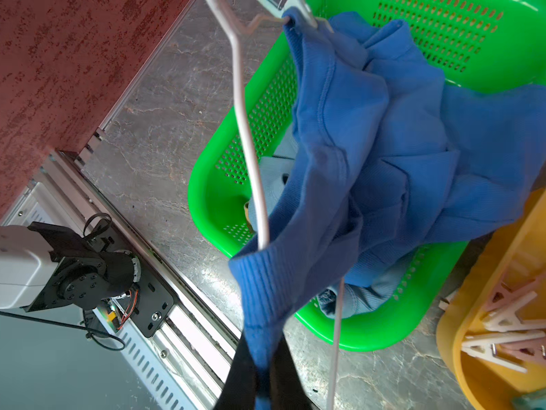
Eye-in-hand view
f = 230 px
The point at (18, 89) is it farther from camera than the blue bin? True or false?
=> No blue bin in view, so I can't say.
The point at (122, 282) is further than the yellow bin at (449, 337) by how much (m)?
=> Depth difference is 0.080 m.
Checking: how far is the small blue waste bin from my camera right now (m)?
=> No small blue waste bin in view, so I can't say.
